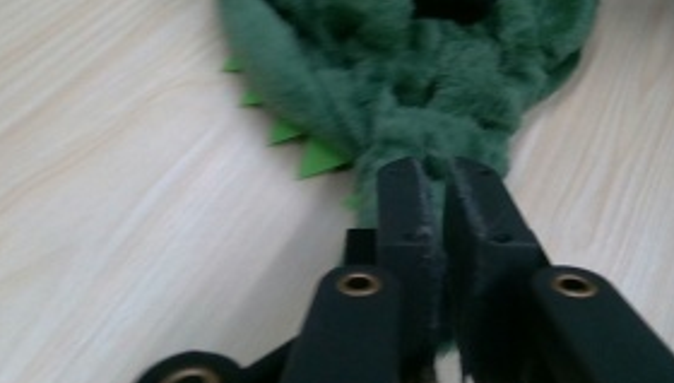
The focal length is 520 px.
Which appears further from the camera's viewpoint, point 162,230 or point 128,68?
point 128,68

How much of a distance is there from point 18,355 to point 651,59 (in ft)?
1.033

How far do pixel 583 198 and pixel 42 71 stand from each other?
0.239m

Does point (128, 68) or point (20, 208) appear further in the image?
point (128, 68)

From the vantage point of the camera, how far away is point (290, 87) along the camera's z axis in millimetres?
212

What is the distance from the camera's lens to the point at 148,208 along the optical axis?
204 mm

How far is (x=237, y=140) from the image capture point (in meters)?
0.221

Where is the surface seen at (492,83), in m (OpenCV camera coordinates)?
(0.064, -0.045, 0.209)

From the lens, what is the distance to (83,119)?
0.718 feet

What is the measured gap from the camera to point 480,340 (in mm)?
79

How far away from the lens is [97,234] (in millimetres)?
198

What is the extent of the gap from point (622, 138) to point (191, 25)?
21.3 centimetres

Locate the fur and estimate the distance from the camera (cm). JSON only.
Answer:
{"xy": [395, 25], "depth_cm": 19.3}

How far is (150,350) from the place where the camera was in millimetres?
182

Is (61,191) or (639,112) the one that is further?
(639,112)

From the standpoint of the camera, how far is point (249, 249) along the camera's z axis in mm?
201

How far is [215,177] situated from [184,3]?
96 mm

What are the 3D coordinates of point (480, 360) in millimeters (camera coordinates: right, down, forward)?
(22, 26, 80)
